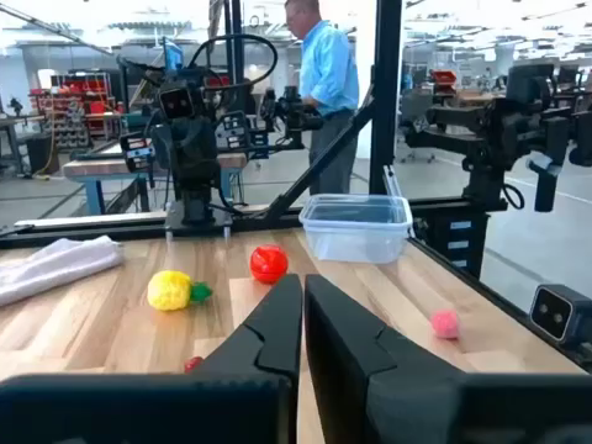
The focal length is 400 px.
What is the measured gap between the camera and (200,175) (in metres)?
0.719

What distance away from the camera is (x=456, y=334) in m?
0.434

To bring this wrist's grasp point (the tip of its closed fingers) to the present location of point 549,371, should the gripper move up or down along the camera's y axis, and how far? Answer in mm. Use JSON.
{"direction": "down", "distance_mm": 119}

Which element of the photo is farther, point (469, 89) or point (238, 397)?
point (469, 89)

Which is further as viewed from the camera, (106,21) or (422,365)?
(106,21)

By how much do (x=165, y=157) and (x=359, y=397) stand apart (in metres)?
0.641

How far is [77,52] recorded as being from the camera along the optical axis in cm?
467.2

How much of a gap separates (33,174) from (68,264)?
17.777 feet

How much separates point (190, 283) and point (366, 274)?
25.0 cm

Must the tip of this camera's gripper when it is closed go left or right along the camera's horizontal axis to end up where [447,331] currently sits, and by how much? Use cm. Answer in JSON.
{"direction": "right", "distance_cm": 15.6}

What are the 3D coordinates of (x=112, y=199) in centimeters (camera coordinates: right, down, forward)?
(-96.4, -12.0, 203.9)

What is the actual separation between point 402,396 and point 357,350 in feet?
0.058

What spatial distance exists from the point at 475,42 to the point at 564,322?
16.821ft

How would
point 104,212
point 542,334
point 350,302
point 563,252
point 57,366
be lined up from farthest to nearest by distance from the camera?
point 563,252
point 104,212
point 542,334
point 57,366
point 350,302

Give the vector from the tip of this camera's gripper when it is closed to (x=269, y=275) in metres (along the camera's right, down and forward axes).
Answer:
(-0.041, 0.055, 0.446)

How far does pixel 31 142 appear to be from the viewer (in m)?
4.913

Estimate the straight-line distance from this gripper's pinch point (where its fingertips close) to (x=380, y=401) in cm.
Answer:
5.6

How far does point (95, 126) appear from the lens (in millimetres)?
5143

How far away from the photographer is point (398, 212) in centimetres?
69.4

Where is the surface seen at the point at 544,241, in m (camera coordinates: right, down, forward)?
(1.966, 0.153, 3.267)

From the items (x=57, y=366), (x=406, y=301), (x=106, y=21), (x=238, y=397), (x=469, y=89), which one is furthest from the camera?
(x=469, y=89)

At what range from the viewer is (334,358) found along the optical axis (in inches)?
2.98

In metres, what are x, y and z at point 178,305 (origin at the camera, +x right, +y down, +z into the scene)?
(-0.147, 0.104, 0.487)

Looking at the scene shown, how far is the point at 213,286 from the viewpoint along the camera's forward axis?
21.77 inches

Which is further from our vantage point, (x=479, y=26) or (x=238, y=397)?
(x=479, y=26)

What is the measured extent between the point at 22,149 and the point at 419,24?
5.204 metres

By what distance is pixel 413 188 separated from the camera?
4100mm
